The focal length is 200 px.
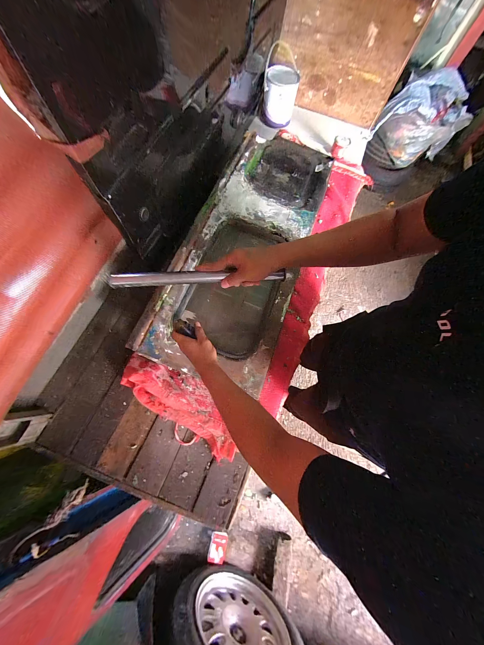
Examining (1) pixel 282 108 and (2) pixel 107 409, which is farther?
(1) pixel 282 108

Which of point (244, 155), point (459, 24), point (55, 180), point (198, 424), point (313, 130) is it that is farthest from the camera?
point (459, 24)

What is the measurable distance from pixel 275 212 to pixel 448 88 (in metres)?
1.659

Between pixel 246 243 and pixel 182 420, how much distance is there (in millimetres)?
591

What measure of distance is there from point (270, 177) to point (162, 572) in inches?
70.97

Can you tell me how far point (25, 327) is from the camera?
413 millimetres

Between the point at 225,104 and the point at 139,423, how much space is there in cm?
133.8

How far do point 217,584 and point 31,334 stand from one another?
4.400 ft

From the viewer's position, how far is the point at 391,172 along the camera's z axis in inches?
64.51

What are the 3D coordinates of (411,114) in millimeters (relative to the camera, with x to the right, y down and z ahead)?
(1086, -1335, 1315)

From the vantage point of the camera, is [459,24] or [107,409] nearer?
[107,409]

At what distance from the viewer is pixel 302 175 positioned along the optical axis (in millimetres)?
804

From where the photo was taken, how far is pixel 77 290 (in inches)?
20.43

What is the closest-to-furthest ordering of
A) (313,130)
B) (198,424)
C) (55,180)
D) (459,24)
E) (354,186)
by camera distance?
(55,180)
(198,424)
(354,186)
(313,130)
(459,24)

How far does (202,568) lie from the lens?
1.013 meters

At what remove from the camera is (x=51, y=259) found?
41.7cm

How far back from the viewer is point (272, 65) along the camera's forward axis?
879 mm

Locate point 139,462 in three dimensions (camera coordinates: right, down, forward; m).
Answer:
(-0.274, 0.375, 0.547)

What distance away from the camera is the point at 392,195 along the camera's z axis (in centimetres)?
177.6

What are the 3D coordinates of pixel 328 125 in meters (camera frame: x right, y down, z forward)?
(0.432, -0.988, 1.026)

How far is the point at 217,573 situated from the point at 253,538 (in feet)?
0.735

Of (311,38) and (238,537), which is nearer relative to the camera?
(311,38)

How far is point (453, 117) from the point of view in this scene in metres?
1.349
